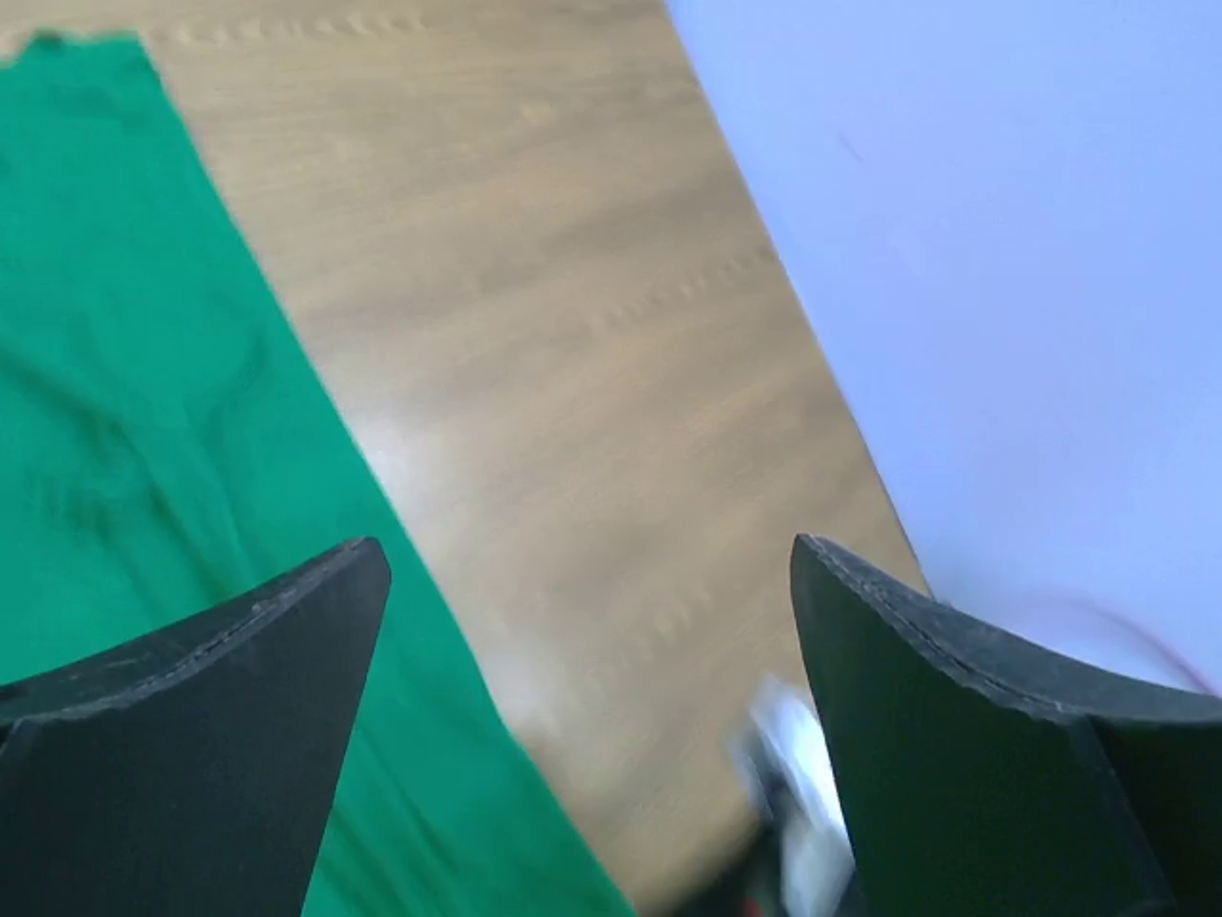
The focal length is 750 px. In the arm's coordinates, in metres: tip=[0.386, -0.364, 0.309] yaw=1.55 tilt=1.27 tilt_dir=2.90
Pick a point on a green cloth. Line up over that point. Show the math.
Green cloth: at (180, 459)
Spot straight below the gripper: (282, 646)
Offset right in the picture ≈ -0.061 m
Offset up in the picture ≈ 0.089 m
Picture right, in the arm's axes = (cos(yaw), sin(yaw)) = (cos(1.55), sin(1.55)) = (0.021, 1.000)
Picture up, in the arm's axes = (-sin(yaw), cos(yaw)) = (-1.000, 0.021)
Move = offset right · picture right + offset up · picture up = -0.061 · (0.021, 1.000) + 0.089 · (-1.000, 0.021) = (-0.090, -0.059) m
New position = tip + move = (0.386, -0.364) + (-0.090, -0.059) = (0.296, -0.423) m
Distance to move = √((-0.090)² + (-0.059)²) = 0.108 m
Lined up before moving (within 0.02 m)? 0.108 ≥ 0.02, so no
